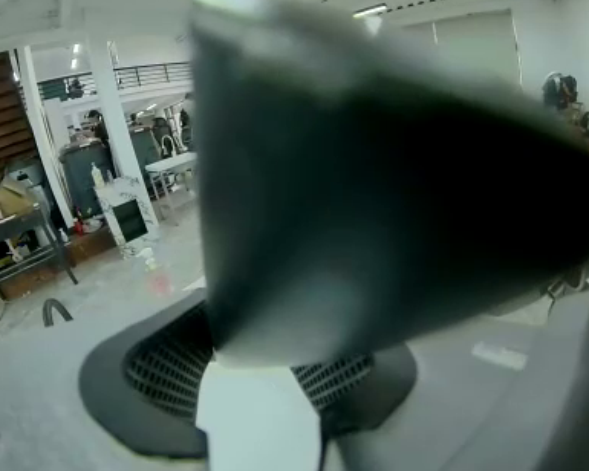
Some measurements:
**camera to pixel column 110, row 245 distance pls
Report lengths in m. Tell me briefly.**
Estimated at 2.21 m.

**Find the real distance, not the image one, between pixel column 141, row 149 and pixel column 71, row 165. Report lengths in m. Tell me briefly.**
Just about 0.95 m.

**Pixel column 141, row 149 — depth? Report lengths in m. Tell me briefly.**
Somewhere near 2.45 m.

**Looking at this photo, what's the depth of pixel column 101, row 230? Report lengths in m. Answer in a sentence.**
It's roughly 2.07 m from the lens.

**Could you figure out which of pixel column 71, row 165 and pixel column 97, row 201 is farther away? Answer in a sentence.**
Pixel column 97, row 201, it's more distant.

